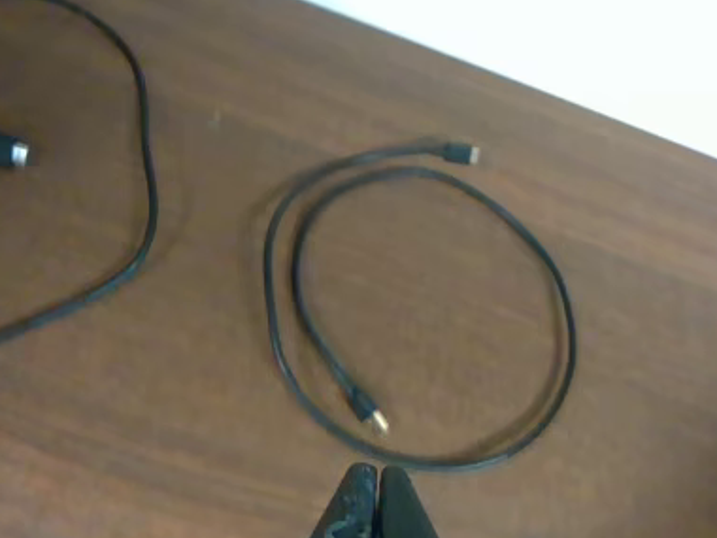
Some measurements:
<question>So how far away from us is point (350, 244) in this picture? Give it in mm. Just the number.</question>
<answer>443</answer>
<question>Depth estimate for point (138, 476), please. Give it in mm. Just the number.</question>
<answer>350</answer>
<question>depth from camera for point (416, 308)
Give it in mm. Just the number.</question>
<answer>429</answer>
<question>How far away does point (57, 365) sit from the point where this was shot? Give it in mm. Just the number.</question>
<answer>370</answer>
